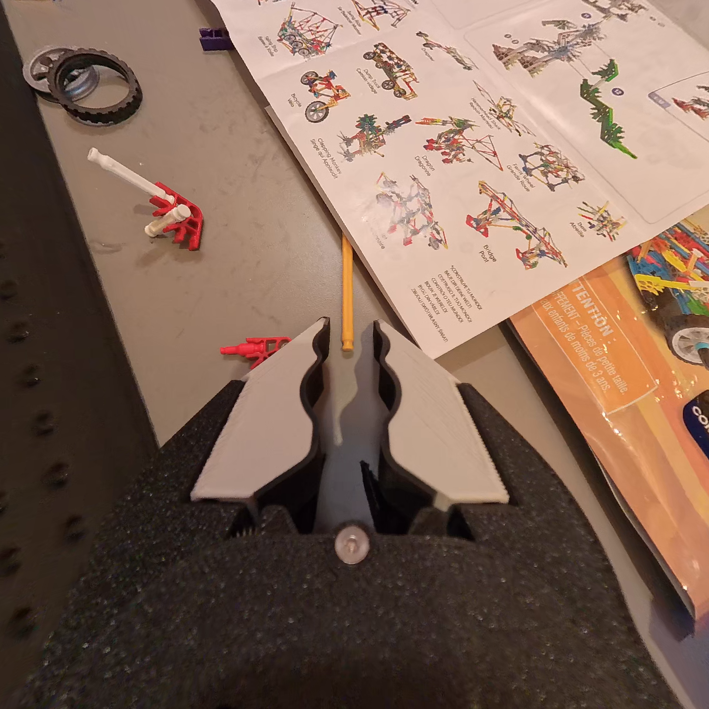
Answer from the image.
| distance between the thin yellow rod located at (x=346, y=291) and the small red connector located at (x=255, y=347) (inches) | 2.1 |
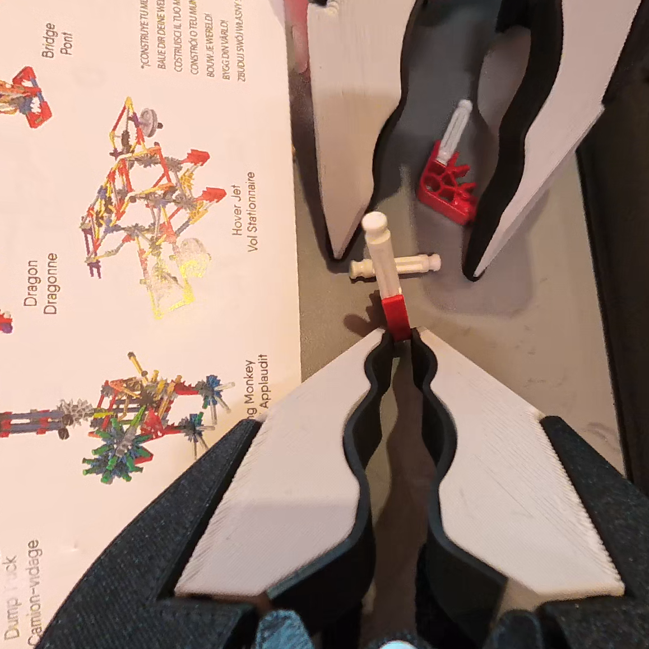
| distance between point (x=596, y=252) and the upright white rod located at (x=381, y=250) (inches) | 4.8 |
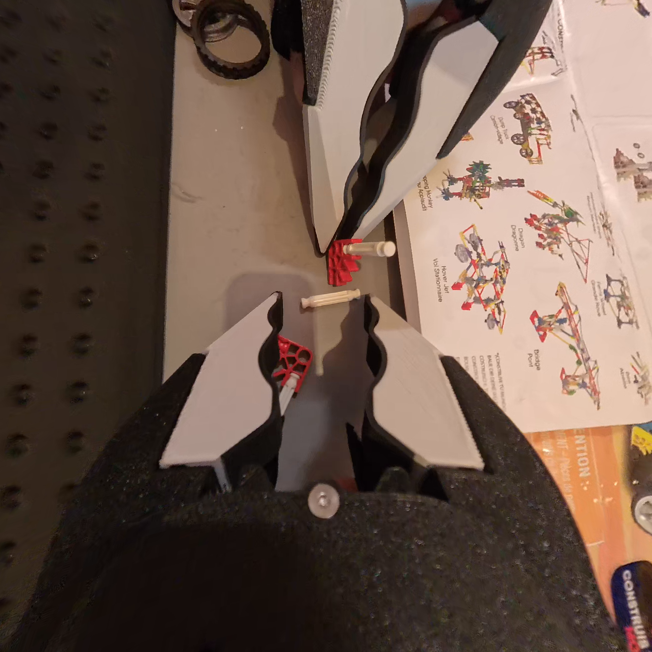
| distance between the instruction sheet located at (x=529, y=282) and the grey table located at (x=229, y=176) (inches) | 7.1 |
